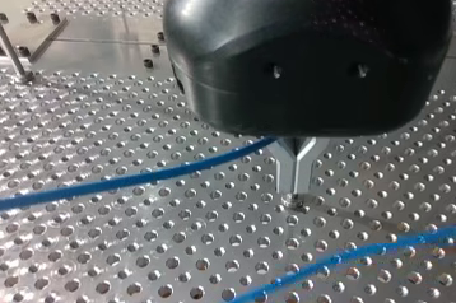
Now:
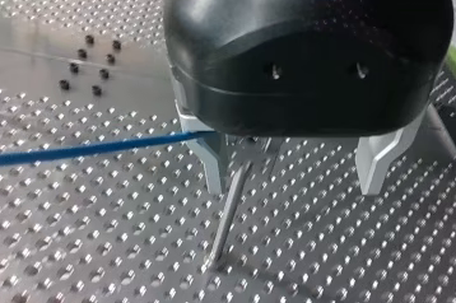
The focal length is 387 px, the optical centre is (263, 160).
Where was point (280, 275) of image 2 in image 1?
[362, 213]
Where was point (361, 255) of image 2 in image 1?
[452, 192]
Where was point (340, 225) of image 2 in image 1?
[428, 165]
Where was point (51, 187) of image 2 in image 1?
[143, 147]
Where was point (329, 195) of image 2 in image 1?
[413, 137]
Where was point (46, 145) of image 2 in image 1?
[136, 114]
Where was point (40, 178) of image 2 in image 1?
[133, 140]
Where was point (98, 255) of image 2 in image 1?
[185, 199]
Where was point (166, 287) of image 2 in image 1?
[247, 224]
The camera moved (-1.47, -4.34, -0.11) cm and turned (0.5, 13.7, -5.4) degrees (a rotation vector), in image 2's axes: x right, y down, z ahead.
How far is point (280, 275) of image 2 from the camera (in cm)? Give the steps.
Same point in image 1: (362, 213)
Lens distortion: small
With the camera's turn undone = (362, 213) rotated by (-0.5, -13.7, 5.4) degrees = (262, 219)
Parallax in y = 219 - 275 = -56 px
Pixels from centre = 219 - 160 = 59 px
Depth = (focal length × move down - pixels from centre × move ahead) / parallax = (387 × (-4.34) - 59 × (-0.11)) / (-56) = (-1679.58 - (-6.49)) / (-56) = -1673.09 / (-56) = 29.9 cm
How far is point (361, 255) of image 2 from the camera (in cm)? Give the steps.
Same point in image 1: (452, 192)
Lens distortion: small
With the camera's turn undone = (452, 192) rotated by (-0.5, -13.7, 5.4) degrees = (344, 205)
Parallax in y = 205 - 255 = -50 px
Pixels from centre = 205 - 160 = 45 px
Depth = (focal length × move down - pixels from centre × move ahead) / parallax = (387 × (-4.34) - 45 × (-0.11)) / (-50) = (-1679.58 - (-4.95)) / (-50) = -1674.63 / (-50) = 33.5 cm
